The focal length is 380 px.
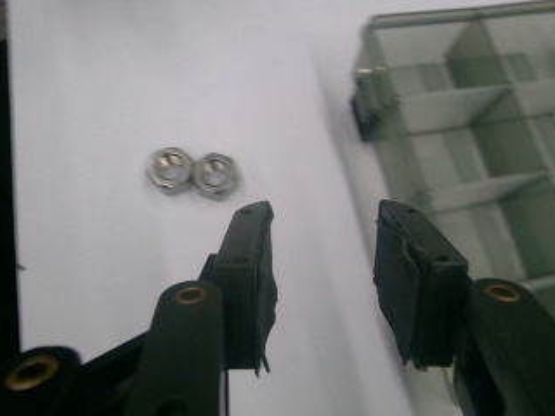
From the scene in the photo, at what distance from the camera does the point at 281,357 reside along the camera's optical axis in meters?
0.179

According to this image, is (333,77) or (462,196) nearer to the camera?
(462,196)

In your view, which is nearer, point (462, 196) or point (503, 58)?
point (462, 196)

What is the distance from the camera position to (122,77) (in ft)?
0.709

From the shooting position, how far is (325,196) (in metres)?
0.204

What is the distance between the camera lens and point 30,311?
17.7cm

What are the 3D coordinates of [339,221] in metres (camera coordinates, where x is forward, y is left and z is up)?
(0.201, -0.033, -0.007)

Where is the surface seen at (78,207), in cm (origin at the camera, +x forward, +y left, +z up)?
(19.3, 9.9, 0.0)

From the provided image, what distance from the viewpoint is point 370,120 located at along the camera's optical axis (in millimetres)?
191

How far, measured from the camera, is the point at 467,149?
218 millimetres

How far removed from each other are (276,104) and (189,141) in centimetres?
5.4

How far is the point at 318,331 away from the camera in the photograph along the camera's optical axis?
18.3cm

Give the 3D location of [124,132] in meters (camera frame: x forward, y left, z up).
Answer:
(0.206, 0.083, 0.041)

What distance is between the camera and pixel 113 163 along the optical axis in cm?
20.1

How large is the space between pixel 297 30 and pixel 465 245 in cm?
16.3

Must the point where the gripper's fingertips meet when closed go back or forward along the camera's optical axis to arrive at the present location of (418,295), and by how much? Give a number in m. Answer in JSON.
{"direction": "back", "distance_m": 0.041}

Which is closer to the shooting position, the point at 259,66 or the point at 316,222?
the point at 316,222

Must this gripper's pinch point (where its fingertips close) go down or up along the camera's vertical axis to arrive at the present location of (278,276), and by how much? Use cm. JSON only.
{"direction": "down", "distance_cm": 2.8}

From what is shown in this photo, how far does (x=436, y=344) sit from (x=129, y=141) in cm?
18.4

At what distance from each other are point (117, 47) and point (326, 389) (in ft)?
0.715

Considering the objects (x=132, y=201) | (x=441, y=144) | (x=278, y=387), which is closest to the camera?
(x=278, y=387)

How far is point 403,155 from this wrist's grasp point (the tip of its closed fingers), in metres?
0.085

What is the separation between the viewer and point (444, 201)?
182 mm

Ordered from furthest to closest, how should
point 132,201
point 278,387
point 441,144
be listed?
point 441,144 > point 132,201 > point 278,387

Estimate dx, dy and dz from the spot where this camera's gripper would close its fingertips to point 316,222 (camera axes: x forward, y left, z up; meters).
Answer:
(0.088, -0.008, -0.001)

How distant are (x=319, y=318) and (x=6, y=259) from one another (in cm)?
20.7

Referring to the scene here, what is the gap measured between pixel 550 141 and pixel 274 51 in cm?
17.8
